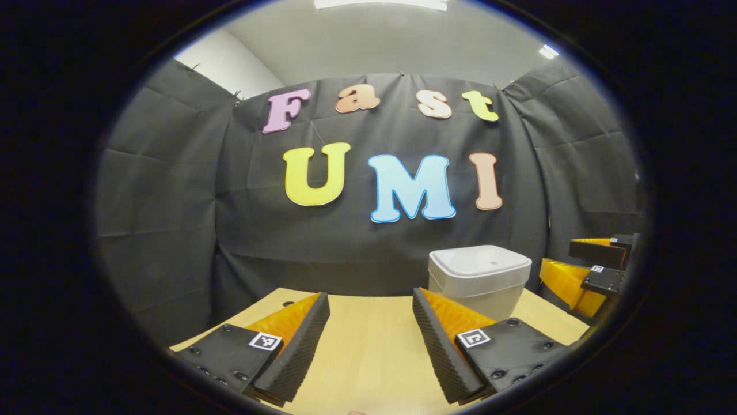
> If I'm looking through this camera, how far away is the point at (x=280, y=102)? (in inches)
around 38.3 in
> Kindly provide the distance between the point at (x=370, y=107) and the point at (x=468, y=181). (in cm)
around 74.7 cm
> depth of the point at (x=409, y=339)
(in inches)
around 18.1 in
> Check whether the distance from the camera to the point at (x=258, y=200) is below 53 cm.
nope
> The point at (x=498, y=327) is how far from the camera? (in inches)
around 2.4 in
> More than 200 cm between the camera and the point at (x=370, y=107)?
nope
